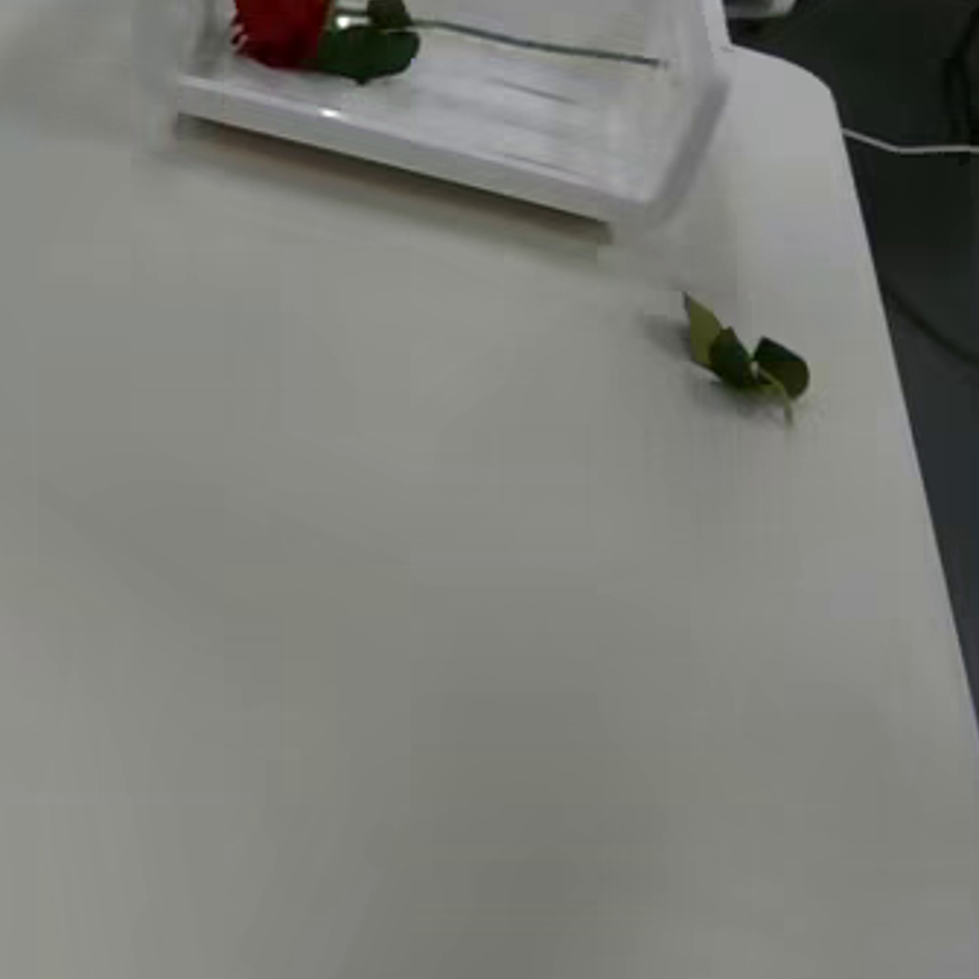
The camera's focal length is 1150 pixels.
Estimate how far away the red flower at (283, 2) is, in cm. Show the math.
Physical span ~ 6.2 cm
Edge pixels: (237, 2), (327, 2)
Span in the image = 327 - 237 = 90 px
Distance from the camera = focal length * physical span / span in the image = 1150 * 6.2 / 90 = 79.2 cm
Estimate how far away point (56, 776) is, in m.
0.439
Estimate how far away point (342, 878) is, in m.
0.435
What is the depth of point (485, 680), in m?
0.509
